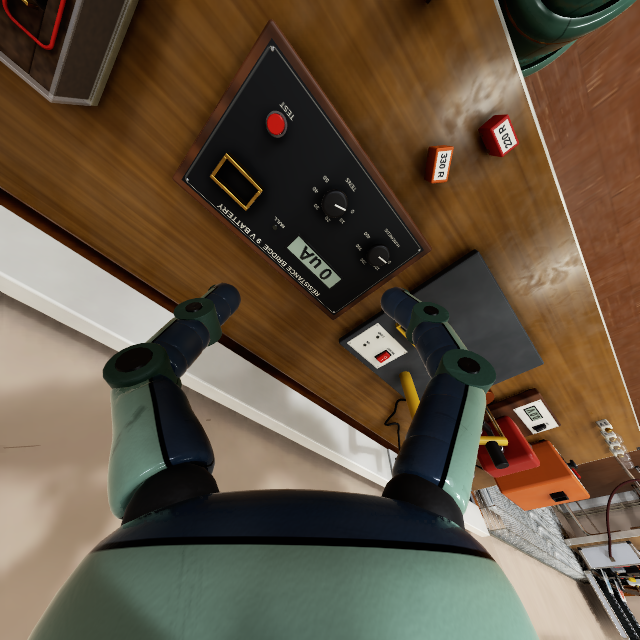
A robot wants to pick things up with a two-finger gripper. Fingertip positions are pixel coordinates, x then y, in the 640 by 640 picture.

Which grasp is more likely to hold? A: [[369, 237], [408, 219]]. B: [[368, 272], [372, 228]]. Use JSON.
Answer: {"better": "B", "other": "slips"}

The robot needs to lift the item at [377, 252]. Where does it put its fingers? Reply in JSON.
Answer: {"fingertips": [[359, 259], [394, 242]]}

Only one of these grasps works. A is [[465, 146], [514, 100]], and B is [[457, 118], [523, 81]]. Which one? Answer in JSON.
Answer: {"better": "A", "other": "misses"}

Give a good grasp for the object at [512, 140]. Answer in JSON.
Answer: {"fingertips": [[477, 150], [512, 120]]}

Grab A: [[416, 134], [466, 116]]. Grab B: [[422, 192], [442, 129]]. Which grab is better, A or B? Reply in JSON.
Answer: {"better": "B", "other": "misses"}

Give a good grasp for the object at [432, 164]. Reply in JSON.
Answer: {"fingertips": [[418, 164], [452, 162]]}

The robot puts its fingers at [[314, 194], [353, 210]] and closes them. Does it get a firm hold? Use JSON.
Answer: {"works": true}

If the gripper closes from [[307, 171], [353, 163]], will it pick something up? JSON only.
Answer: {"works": false, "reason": "misses"}

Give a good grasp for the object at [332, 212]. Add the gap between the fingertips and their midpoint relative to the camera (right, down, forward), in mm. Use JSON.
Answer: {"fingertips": [[313, 204], [356, 196]], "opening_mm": 53, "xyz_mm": [18, -148, 314]}

